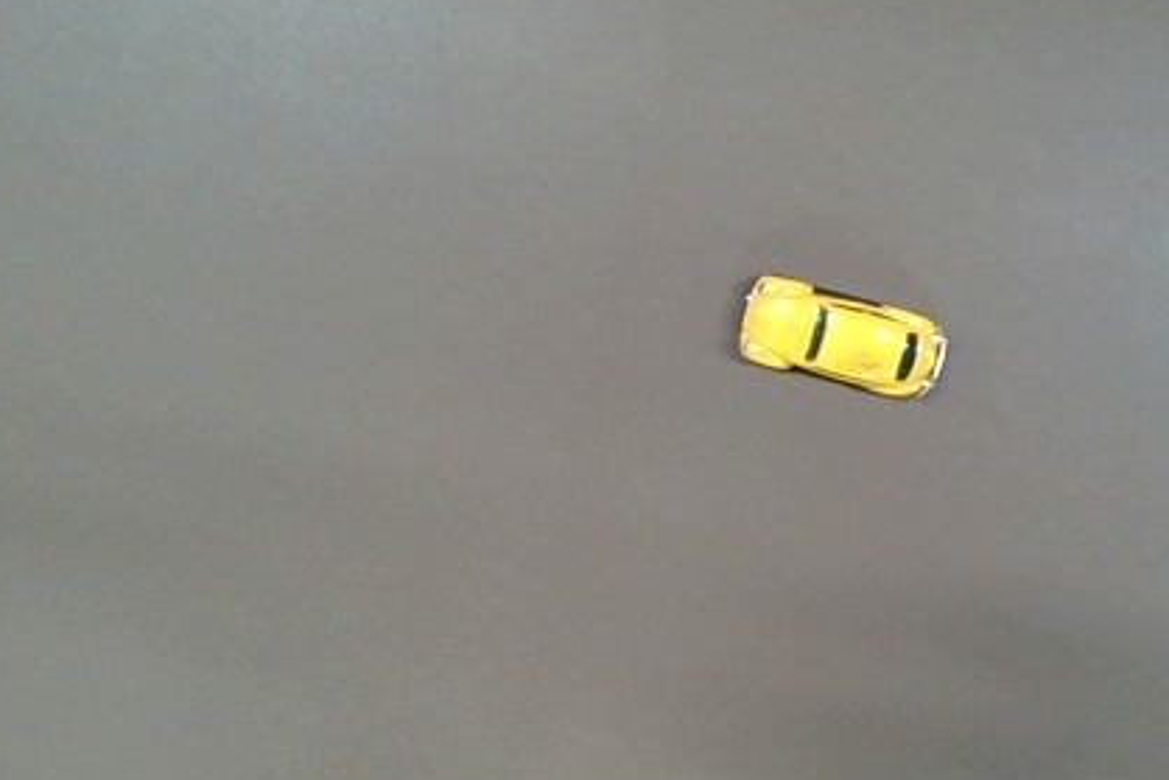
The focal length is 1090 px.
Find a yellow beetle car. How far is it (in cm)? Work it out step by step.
Position in the image: (871, 345)
Opposite edges: (746, 314), (942, 361)
Apparent span = √((942 − 746)² + (361 − 314)²) = 202 px
Actual span ≈ 10.7 cm
Depth = focal length × actual span / apparent span = 1090 × 10.7 / 202 = 57.7 cm
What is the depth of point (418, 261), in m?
0.589
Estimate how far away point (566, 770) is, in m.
0.649
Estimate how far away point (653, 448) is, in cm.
61.1
